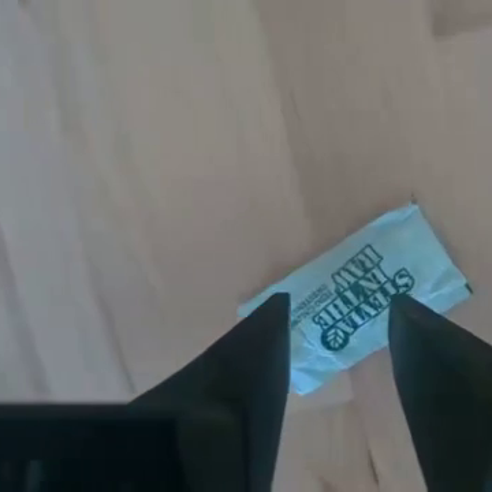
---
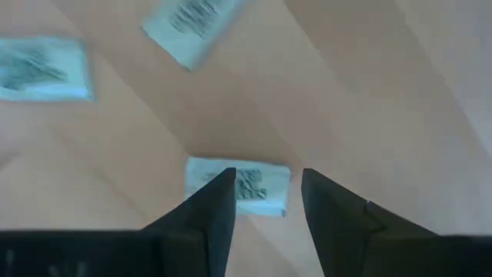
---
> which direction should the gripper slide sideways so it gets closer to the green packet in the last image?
Left.
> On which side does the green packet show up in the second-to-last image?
Right.
